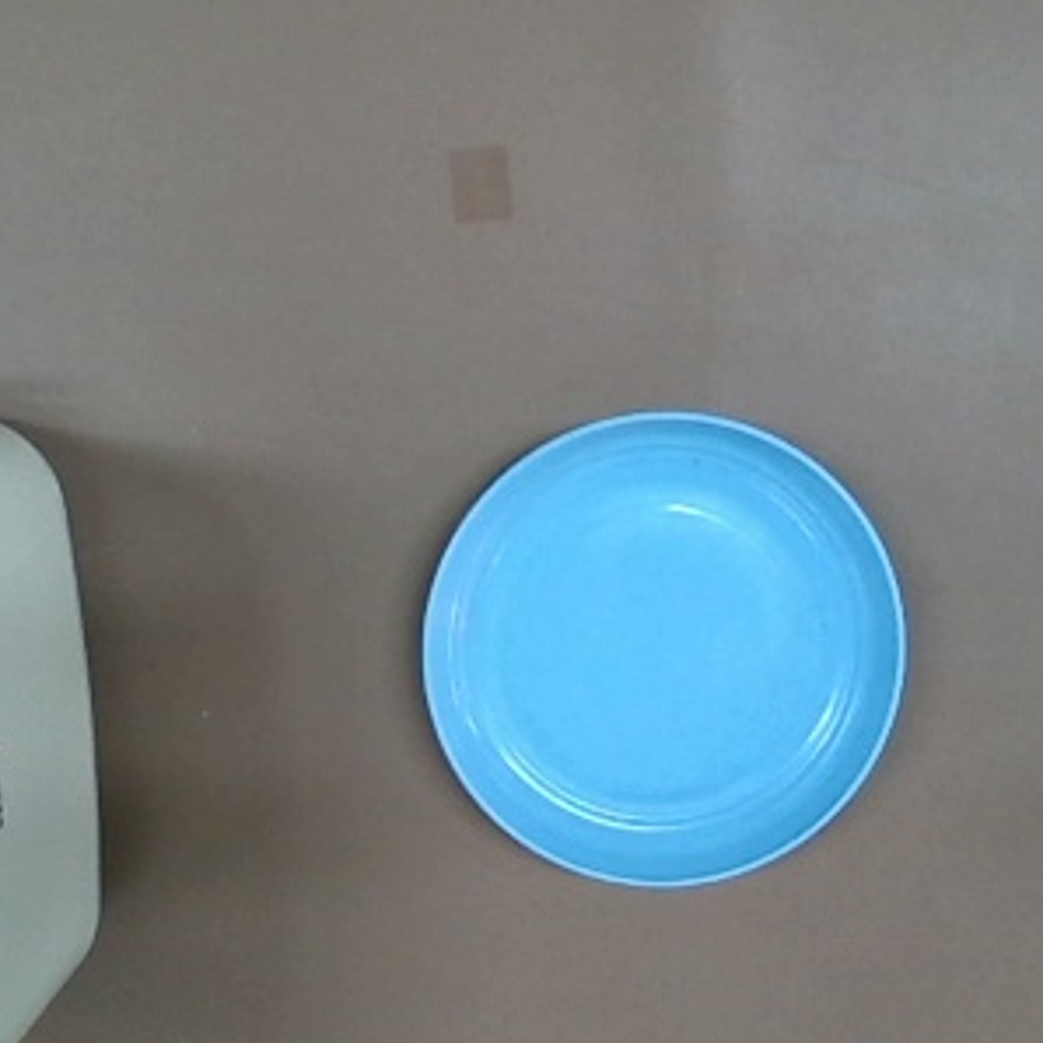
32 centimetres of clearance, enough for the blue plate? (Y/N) Y
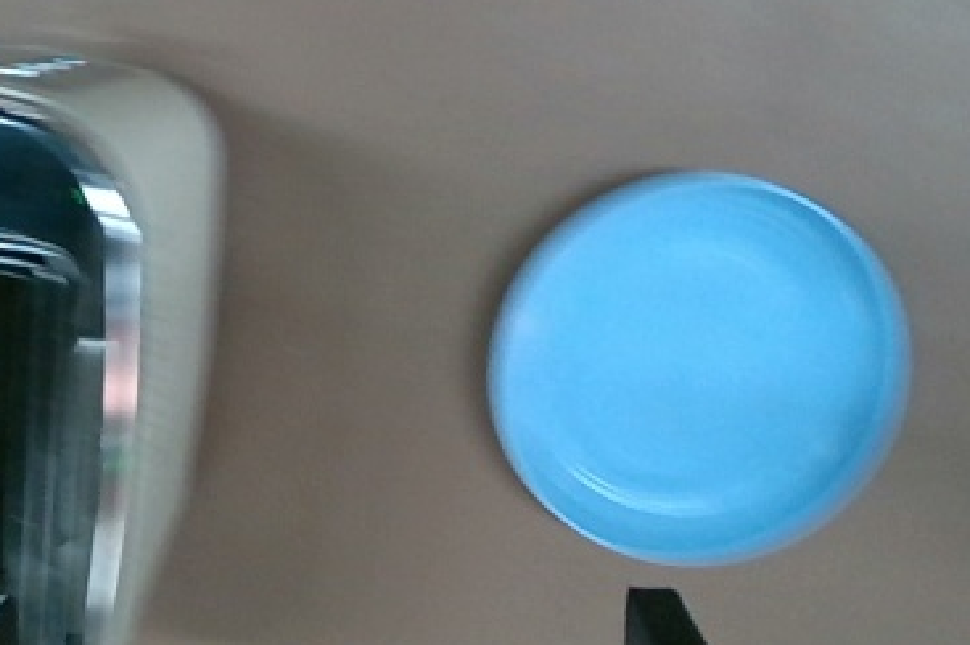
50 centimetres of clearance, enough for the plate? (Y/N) Y
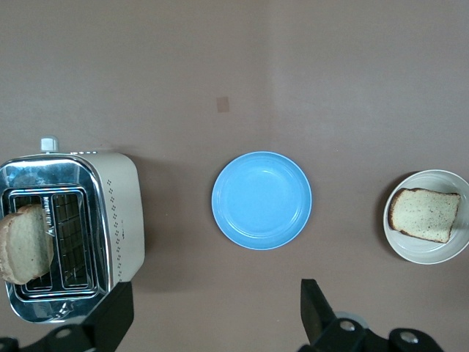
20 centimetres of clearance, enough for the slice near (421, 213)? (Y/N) Y
